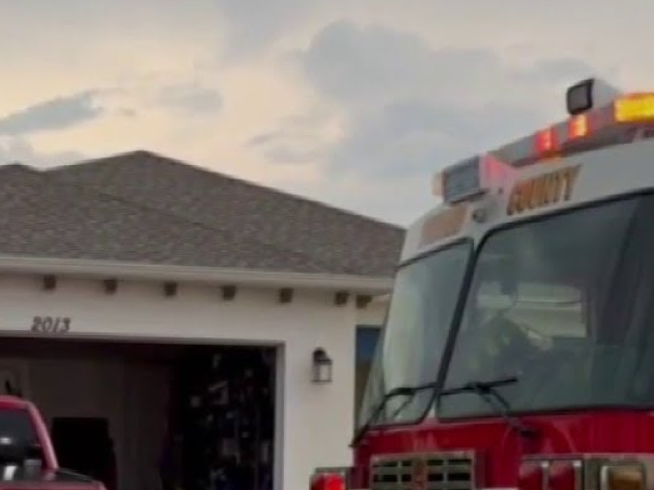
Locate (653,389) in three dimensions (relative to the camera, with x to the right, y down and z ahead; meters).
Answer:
(0.96, 0.43, 5.34)

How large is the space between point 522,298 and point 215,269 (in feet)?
44.7

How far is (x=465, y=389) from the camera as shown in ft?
20.2

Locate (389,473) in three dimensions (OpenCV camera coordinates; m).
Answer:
(0.22, 0.81, 6.47)

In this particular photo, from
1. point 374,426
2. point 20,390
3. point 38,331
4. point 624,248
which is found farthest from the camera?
point 20,390

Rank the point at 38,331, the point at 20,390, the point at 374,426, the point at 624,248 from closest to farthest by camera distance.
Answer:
the point at 624,248
the point at 374,426
the point at 38,331
the point at 20,390

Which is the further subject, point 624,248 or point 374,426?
point 374,426

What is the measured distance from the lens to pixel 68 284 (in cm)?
1945

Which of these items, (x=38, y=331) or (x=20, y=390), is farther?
(x=20, y=390)

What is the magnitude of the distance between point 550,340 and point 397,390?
40.4 inches

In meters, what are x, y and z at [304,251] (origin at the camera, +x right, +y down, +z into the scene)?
(-0.27, 0.08, 22.37)

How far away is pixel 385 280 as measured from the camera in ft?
67.0

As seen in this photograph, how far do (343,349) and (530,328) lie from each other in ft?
48.0

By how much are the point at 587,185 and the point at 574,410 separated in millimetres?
820

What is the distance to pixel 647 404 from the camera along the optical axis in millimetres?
5313

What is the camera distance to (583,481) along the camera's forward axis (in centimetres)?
525

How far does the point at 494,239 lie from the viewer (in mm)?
6472

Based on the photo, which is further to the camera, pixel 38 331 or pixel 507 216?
pixel 38 331

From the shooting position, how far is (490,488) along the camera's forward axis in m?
5.76

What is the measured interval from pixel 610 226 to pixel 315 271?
14.4m

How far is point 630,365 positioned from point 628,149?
0.76 m

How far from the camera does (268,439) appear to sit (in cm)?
2083

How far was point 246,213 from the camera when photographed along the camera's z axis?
2491cm
